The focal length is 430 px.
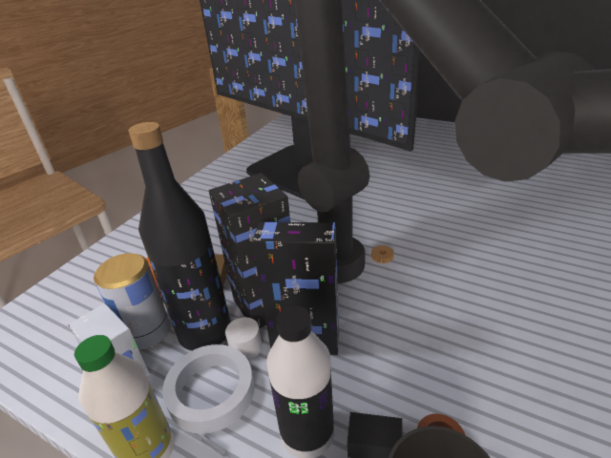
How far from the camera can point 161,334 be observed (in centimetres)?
59.1

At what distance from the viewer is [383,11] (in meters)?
0.65

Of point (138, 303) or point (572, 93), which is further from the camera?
point (138, 303)

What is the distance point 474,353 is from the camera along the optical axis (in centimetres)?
54.9

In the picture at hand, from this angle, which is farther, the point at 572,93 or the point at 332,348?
the point at 332,348

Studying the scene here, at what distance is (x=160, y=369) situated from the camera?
0.56 meters

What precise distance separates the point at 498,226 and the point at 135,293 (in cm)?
59.8

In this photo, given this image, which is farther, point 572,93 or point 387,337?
point 387,337

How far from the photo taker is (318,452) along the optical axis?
17.85 inches

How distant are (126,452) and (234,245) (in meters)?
0.24

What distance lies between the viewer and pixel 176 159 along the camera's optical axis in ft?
9.02

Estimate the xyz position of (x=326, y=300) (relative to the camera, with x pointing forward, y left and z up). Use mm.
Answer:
(503, -24, -82)

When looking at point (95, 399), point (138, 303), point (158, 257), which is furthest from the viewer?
point (138, 303)

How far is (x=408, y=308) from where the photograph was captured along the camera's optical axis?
0.62 meters

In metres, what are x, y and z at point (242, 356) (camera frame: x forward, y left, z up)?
(0.540, 0.079, -0.159)

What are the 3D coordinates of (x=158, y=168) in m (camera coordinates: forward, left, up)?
(0.448, 0.152, 0.063)

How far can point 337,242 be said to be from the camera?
64.2cm

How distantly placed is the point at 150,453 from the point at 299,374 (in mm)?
191

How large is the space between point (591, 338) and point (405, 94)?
43.1 centimetres

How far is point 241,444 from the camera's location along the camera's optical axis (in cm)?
47.4

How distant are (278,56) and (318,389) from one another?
664 millimetres

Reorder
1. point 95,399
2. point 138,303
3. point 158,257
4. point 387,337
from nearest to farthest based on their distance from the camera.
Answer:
point 95,399 < point 158,257 < point 138,303 < point 387,337

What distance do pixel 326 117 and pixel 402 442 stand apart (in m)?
0.36
